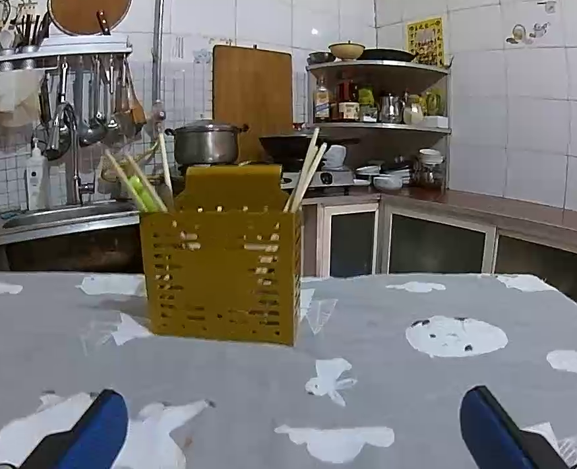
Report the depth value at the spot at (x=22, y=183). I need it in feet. about 4.6 feet
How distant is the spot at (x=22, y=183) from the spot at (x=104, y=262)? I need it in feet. about 2.1 feet
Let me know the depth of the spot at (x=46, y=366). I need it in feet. about 1.0 feet
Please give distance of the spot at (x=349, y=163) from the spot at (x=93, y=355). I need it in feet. about 6.8 feet
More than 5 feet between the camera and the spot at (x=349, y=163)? yes
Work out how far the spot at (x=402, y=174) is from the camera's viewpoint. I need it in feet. about 6.9 feet
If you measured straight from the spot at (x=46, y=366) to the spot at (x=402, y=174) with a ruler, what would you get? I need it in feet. about 6.6 feet
